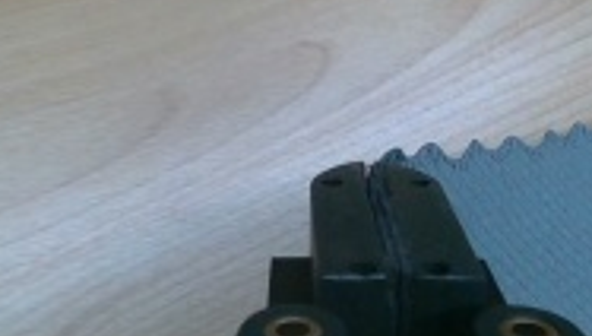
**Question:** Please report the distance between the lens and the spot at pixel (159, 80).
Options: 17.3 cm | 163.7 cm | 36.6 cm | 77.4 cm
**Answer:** 17.3 cm

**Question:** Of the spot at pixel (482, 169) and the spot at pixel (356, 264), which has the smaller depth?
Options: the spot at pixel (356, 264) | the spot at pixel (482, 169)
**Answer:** the spot at pixel (356, 264)

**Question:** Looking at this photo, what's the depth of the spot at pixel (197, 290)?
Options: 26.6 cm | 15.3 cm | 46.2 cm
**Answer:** 15.3 cm

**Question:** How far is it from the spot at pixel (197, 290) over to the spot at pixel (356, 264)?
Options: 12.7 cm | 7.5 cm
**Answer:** 7.5 cm

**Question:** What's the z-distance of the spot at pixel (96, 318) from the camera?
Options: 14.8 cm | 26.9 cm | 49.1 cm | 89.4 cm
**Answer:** 14.8 cm

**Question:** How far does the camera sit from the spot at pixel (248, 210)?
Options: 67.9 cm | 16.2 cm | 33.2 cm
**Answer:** 16.2 cm

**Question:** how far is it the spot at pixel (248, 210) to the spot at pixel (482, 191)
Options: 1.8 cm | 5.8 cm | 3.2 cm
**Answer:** 5.8 cm

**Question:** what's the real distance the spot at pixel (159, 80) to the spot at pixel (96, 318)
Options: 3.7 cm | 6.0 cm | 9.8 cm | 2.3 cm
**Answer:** 6.0 cm

